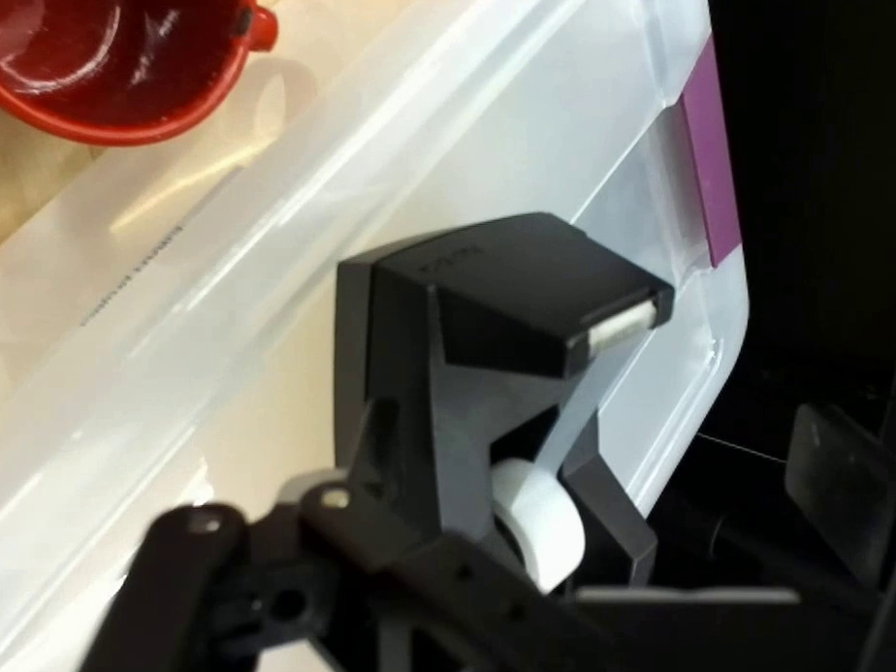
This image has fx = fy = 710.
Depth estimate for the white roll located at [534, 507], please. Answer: It's about 180 millimeters away.
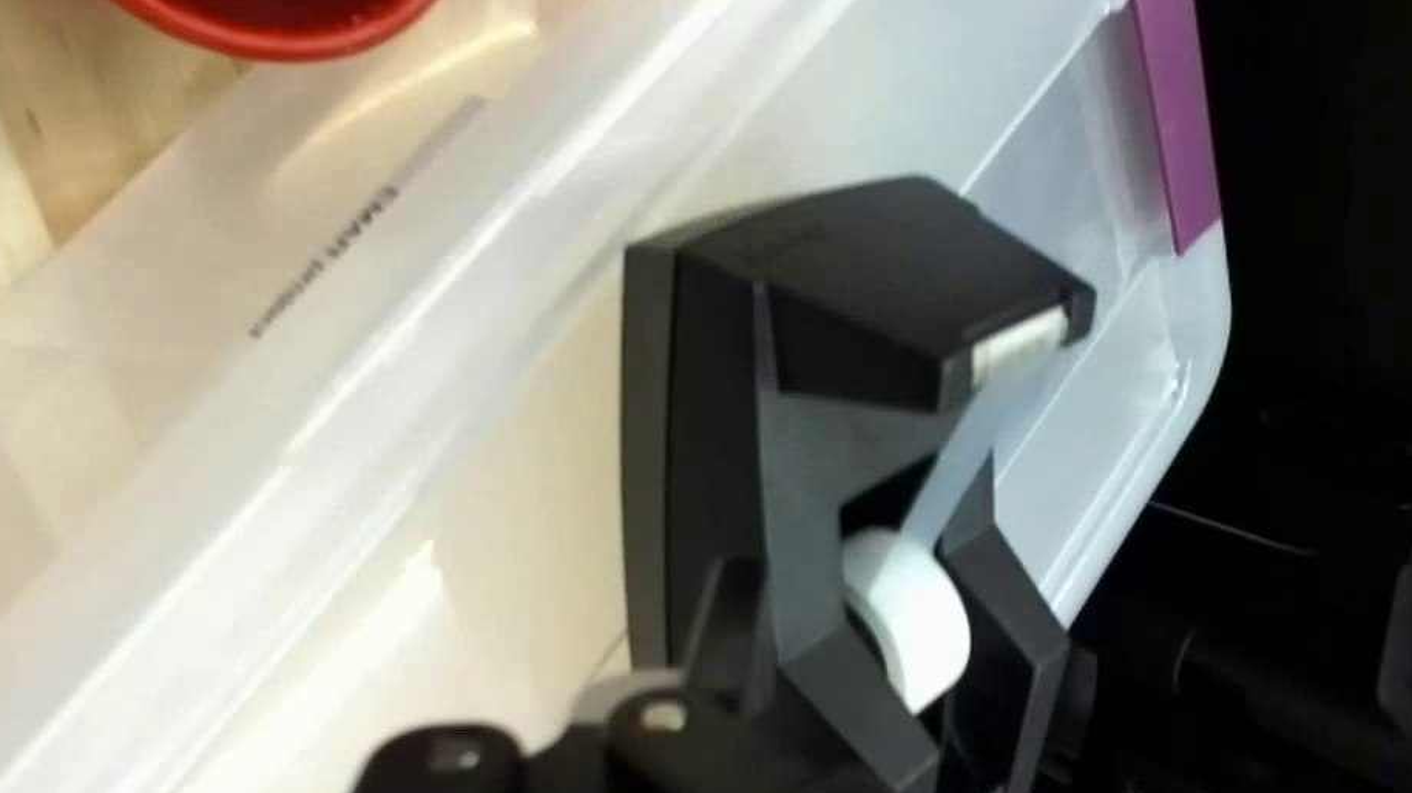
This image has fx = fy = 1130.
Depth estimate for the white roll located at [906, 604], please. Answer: It's about 208 millimeters away.
